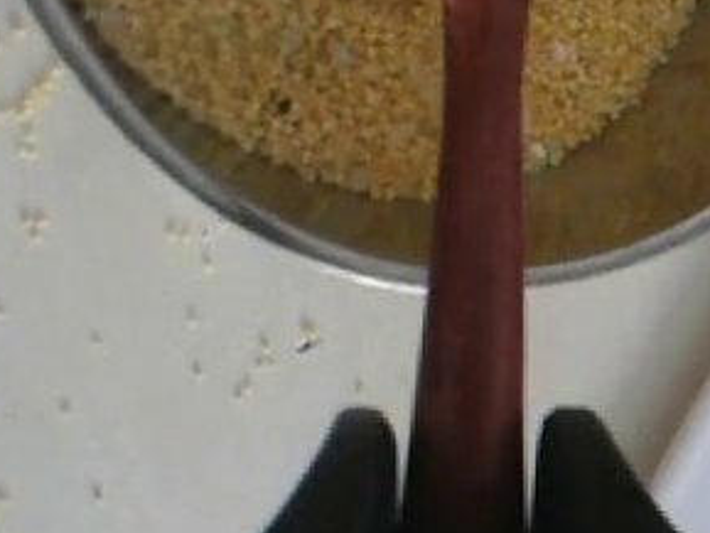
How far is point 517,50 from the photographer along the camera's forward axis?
0.11m

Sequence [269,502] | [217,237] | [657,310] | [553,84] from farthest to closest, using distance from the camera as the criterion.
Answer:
[657,310], [269,502], [217,237], [553,84]

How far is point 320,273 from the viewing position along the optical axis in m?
0.22

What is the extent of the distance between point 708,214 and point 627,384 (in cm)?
11.1

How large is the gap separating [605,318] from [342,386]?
6.0 centimetres

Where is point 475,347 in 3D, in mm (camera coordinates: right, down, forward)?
(10, 7, 104)

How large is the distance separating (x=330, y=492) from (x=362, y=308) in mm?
128

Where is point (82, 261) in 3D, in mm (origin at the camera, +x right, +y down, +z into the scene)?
(-43, -1, 200)

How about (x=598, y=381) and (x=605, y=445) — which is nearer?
(x=605, y=445)

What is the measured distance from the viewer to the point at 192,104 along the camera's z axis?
139 millimetres

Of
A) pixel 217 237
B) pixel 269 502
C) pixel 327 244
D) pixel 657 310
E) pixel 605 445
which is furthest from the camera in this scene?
pixel 657 310

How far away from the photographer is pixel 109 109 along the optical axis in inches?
4.76

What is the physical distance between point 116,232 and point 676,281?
122mm

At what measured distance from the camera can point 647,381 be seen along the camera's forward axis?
0.879ft

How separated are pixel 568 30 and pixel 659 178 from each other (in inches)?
0.96

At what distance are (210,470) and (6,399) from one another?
4.1 cm

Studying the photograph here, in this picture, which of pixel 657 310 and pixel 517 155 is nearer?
pixel 517 155

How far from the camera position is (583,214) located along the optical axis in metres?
0.16

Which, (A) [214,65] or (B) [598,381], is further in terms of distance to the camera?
(B) [598,381]

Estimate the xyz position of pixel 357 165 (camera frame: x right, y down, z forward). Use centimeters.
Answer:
(0.0, -1.3, 15.5)

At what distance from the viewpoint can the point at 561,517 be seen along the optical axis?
9.5 centimetres

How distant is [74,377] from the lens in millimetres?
210

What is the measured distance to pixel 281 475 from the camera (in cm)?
23.7
